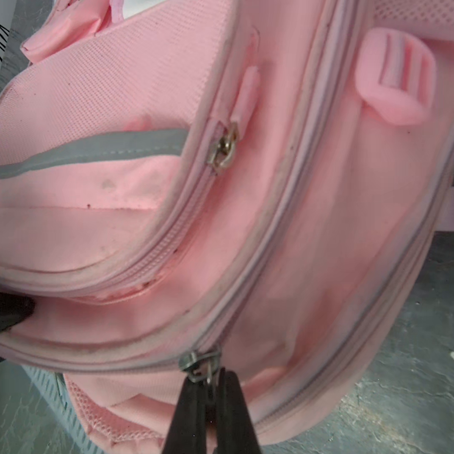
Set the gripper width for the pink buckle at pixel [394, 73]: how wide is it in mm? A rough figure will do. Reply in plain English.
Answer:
Around 26 millimeters, I'd say.
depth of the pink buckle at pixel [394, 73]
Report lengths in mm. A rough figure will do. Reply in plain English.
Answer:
Estimated at 91 millimeters.
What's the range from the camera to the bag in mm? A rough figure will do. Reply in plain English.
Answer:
I'd estimate 90 millimeters.
